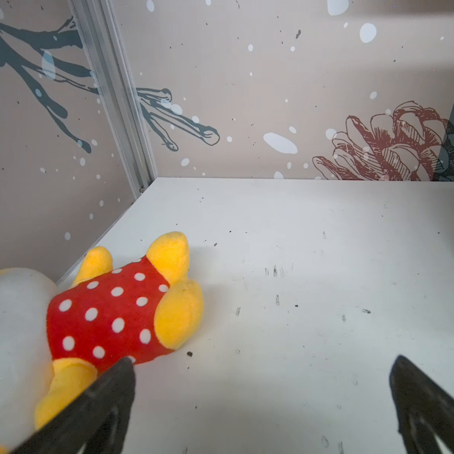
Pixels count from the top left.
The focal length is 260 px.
The TCP must translate sideways to align with the yellow plush toy at [95, 314], by 10.9 cm left.
In the pointing direction, the distance still to close between the jaws and the yellow plush toy at [95, 314] is 6.8 cm.
